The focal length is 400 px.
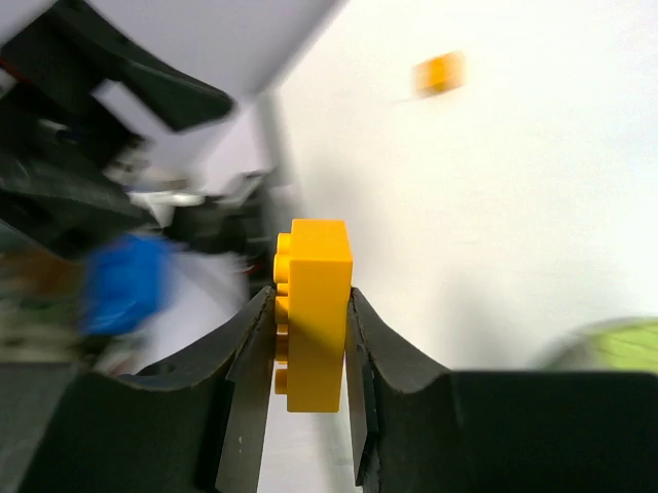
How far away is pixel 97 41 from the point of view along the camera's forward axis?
0.780ft

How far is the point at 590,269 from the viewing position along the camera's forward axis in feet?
0.994

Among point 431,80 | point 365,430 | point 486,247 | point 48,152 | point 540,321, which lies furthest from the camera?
point 431,80

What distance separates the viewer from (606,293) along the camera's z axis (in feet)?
0.962

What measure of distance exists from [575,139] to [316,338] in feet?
1.017

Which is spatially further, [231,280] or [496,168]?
[231,280]

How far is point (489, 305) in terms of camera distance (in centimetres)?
34.9

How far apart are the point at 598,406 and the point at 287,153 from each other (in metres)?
0.592

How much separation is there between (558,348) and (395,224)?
196 millimetres

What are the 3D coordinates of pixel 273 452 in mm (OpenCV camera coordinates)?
(-66, 239, 479)

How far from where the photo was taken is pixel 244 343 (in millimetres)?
94

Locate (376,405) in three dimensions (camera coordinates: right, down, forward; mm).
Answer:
(7, 23, 60)

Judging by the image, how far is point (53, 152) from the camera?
0.238m

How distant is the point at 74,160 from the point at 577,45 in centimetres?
40.3

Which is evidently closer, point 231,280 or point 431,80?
point 431,80

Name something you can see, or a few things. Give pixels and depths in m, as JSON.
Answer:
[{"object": "yellow-orange brick", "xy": [314, 313], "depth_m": 0.131}]

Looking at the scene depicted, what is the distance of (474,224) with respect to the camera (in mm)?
374

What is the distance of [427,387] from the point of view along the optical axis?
0.141 ft
